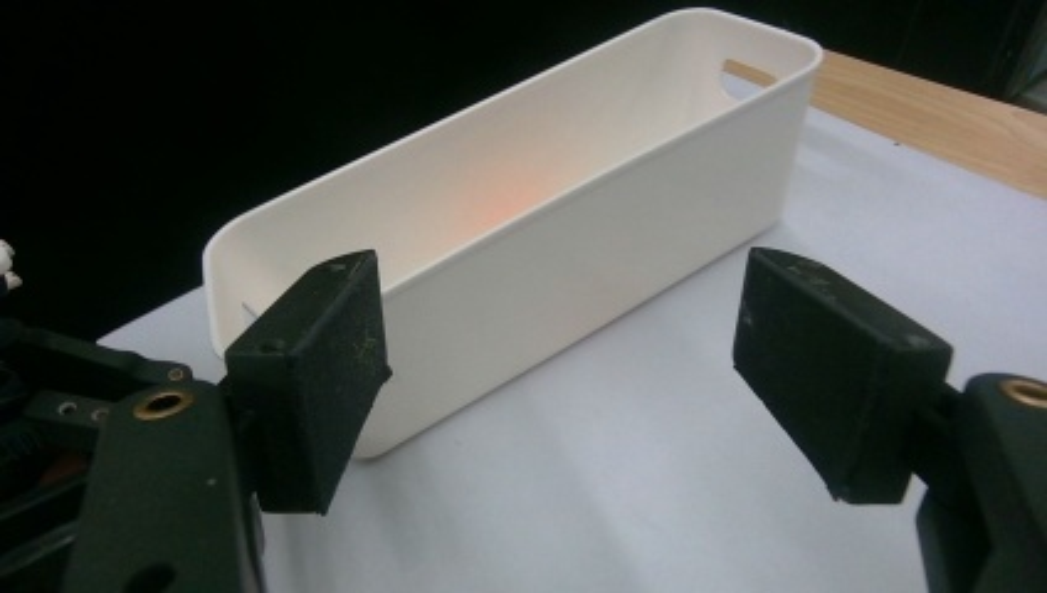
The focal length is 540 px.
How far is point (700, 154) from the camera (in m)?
0.226
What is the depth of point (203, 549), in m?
0.048
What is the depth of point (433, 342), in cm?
21.9
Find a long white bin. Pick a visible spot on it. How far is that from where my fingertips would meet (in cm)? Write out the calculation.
Where the fingertips would meet: at (565, 327), depth ~ 11.2 cm
Long white bin: at (537, 213), depth ~ 20.4 cm
Ahead = object depth - fingertip depth = 20.4 - 11.2 = 9.2 cm
Right of the fingertips ~ -0.3 cm
Down from the fingertips ~ -3.8 cm
Straight-line distance = sqrt(ahead**2 + right**2 + down**2) = sqrt(9.2**2 + (-0.3)**2 + (-3.8)**2) = 10.0 cm
